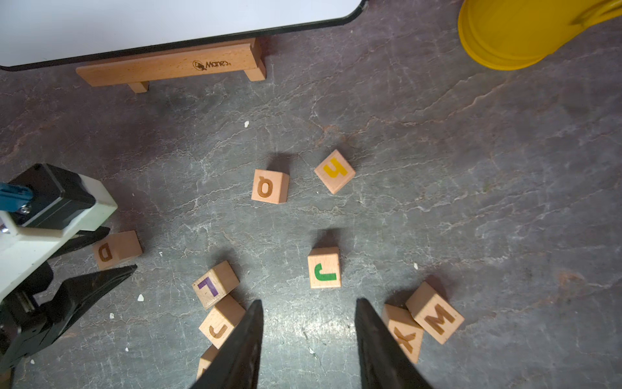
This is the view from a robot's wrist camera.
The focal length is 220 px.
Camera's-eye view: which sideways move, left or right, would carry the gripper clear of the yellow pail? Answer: left
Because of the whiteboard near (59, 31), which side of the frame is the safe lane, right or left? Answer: right
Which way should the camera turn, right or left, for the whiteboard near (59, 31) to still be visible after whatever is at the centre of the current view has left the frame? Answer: left
